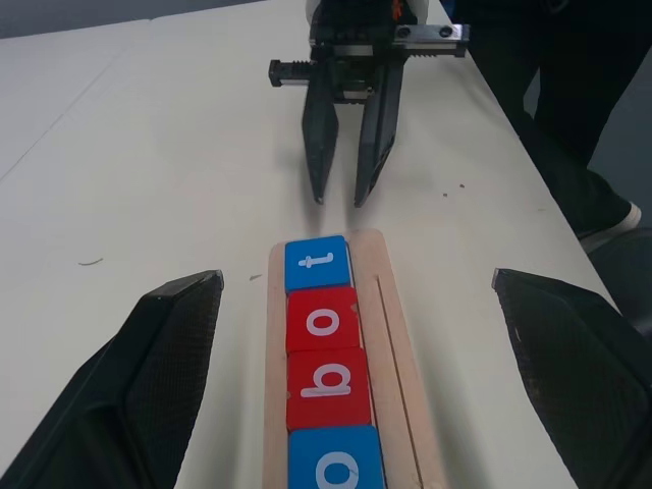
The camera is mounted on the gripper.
How far is pixel (x=115, y=399) located from pixel (x=186, y=332)? In centimetres, please. Return JSON. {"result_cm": 2.2}
checking depth order, pixel (x=186, y=332) or pixel (x=115, y=399) nearer the camera? Return JSON. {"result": "pixel (x=115, y=399)"}
Is the camera more than 20cm away from pixel (x=17, y=183)? Return JSON. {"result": true}
Which is farther away in this picture, pixel (x=256, y=387) or pixel (x=351, y=331)? Return JSON. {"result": "pixel (x=256, y=387)"}
How far away from the viewer does pixel (x=389, y=375) sit? In centimetres, please. Return JSON. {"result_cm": 14.2}
